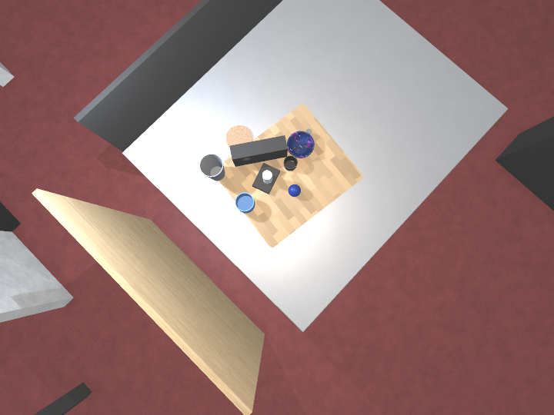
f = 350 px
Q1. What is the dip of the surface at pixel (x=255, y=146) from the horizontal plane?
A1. 0 deg

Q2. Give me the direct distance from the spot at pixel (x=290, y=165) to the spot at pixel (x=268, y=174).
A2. 118 mm

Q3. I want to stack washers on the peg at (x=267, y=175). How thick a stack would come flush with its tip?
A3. 63 mm

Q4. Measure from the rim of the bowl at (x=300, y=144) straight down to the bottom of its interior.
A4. 26 mm

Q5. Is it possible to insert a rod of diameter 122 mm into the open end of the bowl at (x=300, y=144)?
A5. Nope

